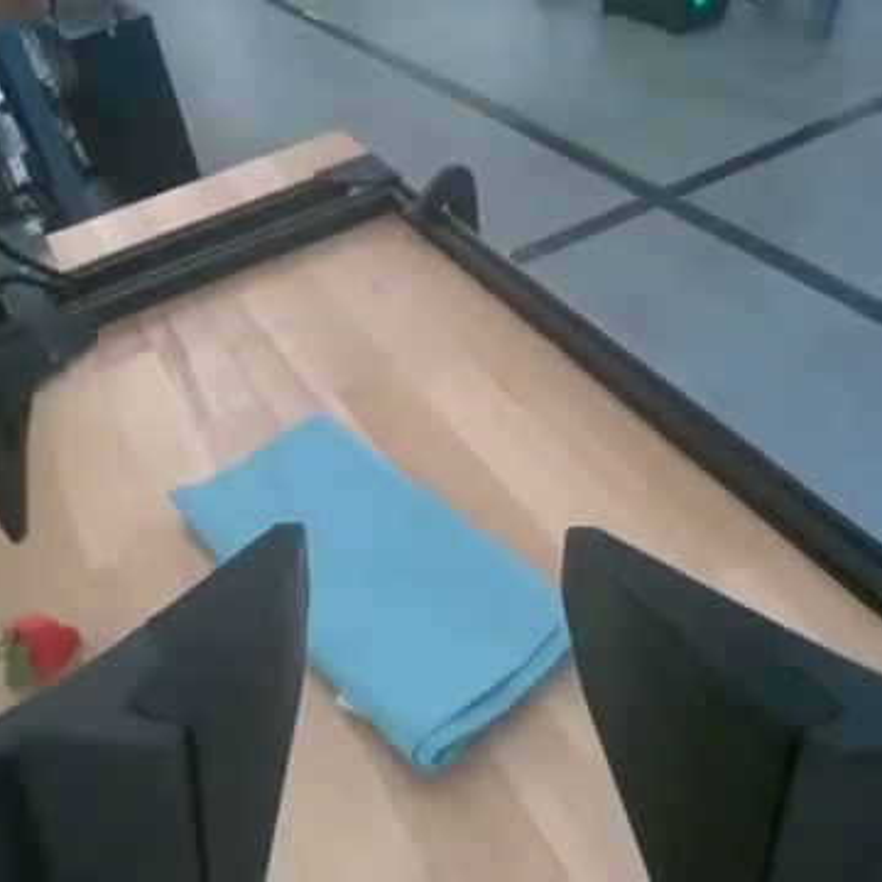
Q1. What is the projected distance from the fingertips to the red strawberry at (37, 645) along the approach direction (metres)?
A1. Still 0.255 m.

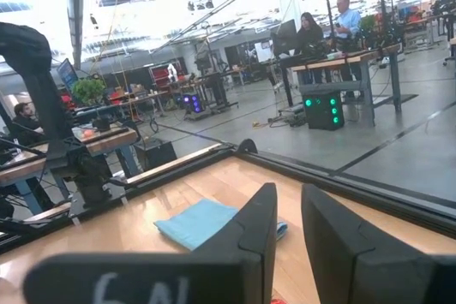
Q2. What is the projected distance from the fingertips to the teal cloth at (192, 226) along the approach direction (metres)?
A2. Still 0.305 m.

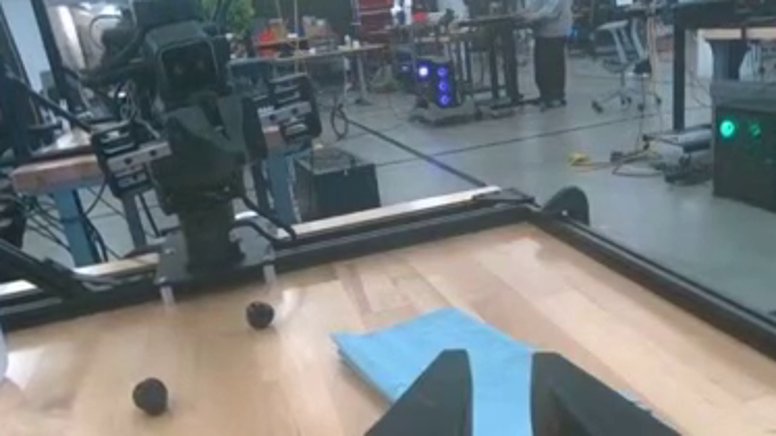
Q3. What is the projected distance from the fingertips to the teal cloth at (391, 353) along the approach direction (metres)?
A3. Still 0.357 m.

